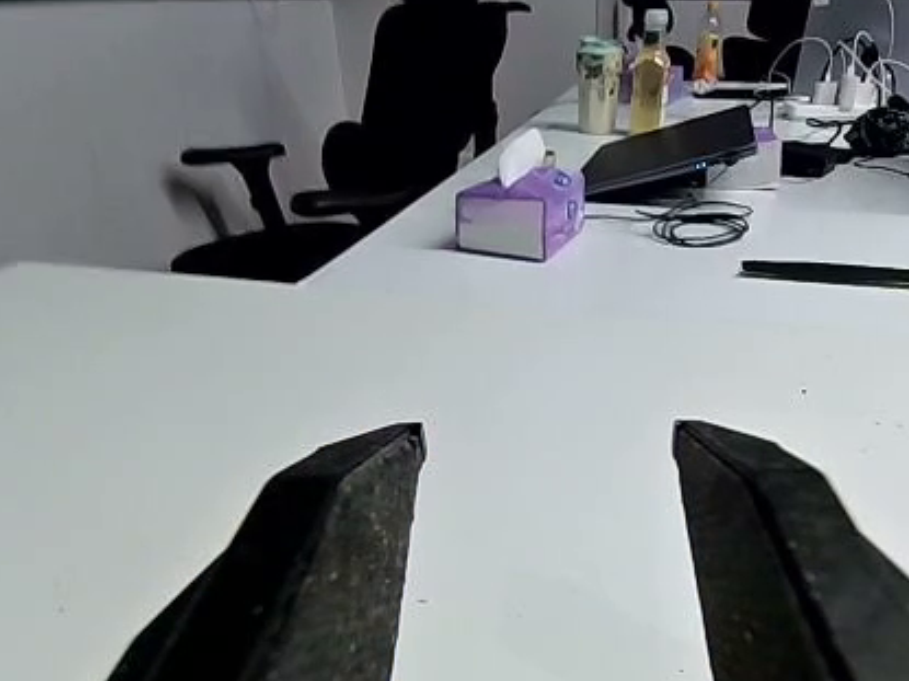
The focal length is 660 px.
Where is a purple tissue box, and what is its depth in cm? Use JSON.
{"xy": [524, 222], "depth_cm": 61.0}
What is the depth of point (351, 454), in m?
0.082
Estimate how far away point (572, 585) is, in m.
0.274
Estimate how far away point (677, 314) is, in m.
0.514
